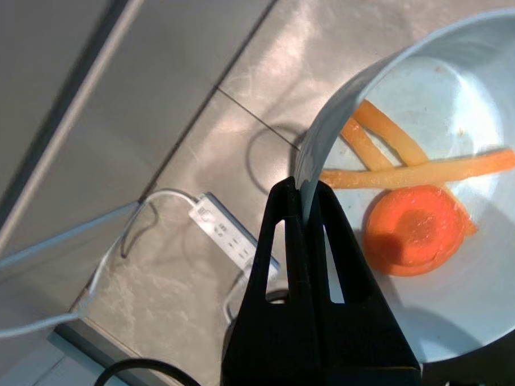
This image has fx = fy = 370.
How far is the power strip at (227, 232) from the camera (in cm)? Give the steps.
Actual size: about 6.3 cm
Edge pixels: (216, 243), (239, 222)
Apparent size = sqrt((239 - 216)^2 + (243 - 222)^2) = 31 px
Depth = focal length * actual size / apparent size = 370 * 6.3 / 31 = 75.2 cm
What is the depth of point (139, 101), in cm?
41.4
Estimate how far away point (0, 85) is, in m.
0.231
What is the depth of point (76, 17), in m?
0.248
